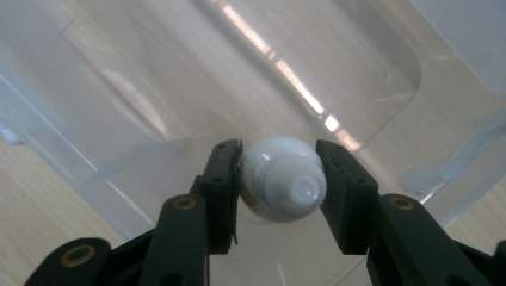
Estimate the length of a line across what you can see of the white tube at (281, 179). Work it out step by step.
Physical size: about 2.7 cm
Opposite edges: (241, 179), (325, 179)
Apparent size = 325 - 241 = 84 px
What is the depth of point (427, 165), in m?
0.196
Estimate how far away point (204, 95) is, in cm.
19.2
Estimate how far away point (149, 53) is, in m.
0.189
